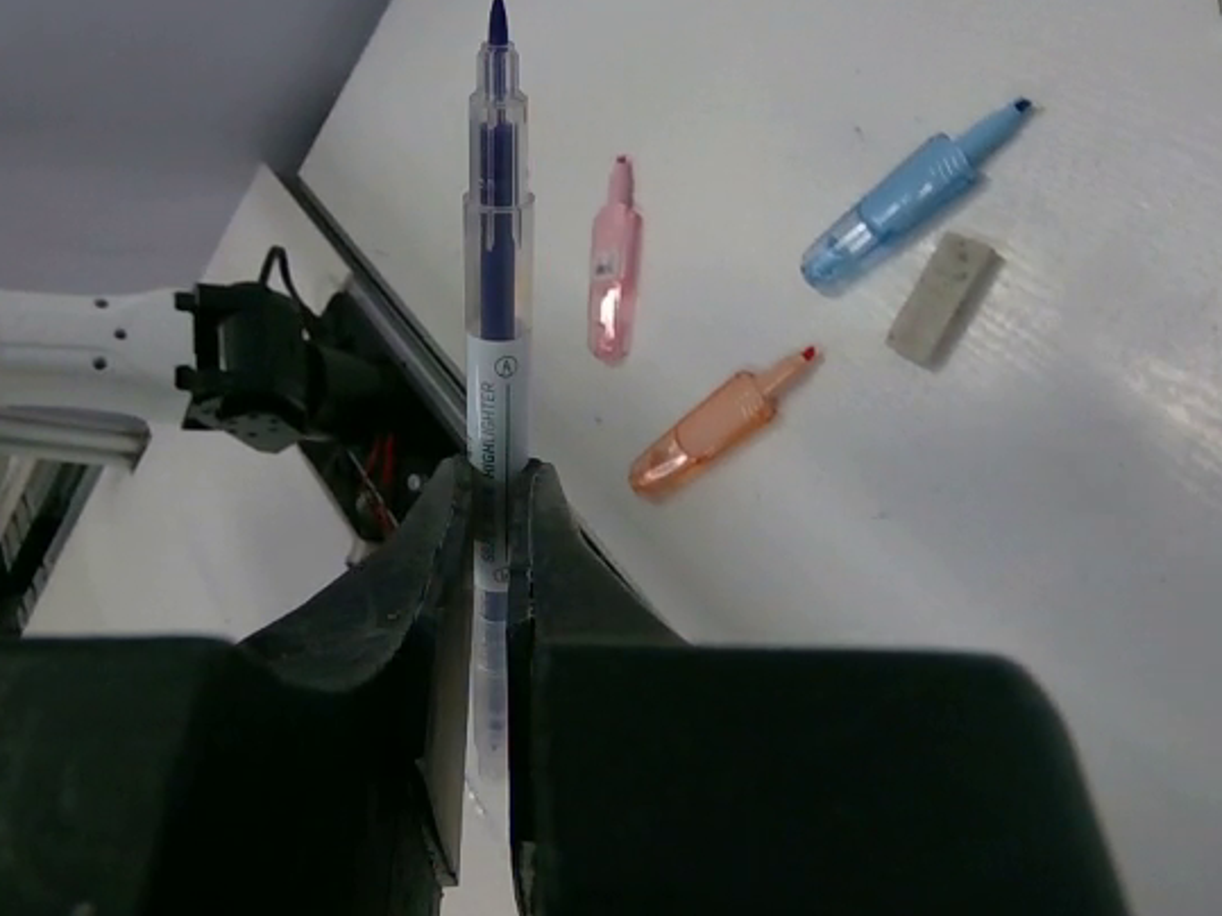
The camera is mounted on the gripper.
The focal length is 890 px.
What is the depth value of the grey eraser seen at (x=935, y=316)? I need it in centimetres.
Answer:
36.6 cm.
Is the grey eraser seen at (x=935, y=316)'s width under 1 cm?
Answer:
nope
how far away is the pen seen at (x=497, y=202) from the camera in this shot
I need it in centimetres.
Answer:
12.2 cm or so.
What would a ruler say the grey eraser seen at (x=935, y=316) is, lengthwise? I need it in centimetres.
Answer:
I'd guess 5.5 cm.
Based on this photo, what's the distance between the pen seen at (x=497, y=202) and the grey eraser seen at (x=935, y=316)? I need it in centimetres.
Answer:
Roughly 29.8 cm.
